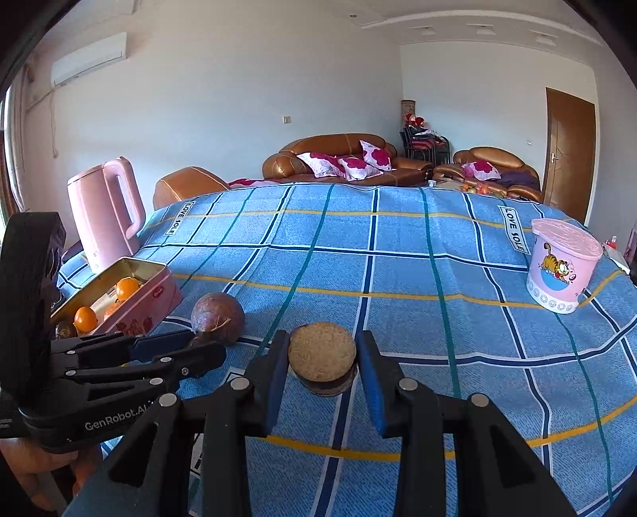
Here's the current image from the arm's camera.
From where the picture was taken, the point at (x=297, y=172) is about 224 centimetres away.
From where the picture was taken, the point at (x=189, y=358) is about 13 centimetres away.
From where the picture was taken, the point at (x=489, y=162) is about 253 centimetres away.
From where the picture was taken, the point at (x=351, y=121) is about 291 centimetres away.
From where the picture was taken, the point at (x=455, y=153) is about 298 centimetres away.
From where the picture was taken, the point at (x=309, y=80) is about 229 centimetres away.
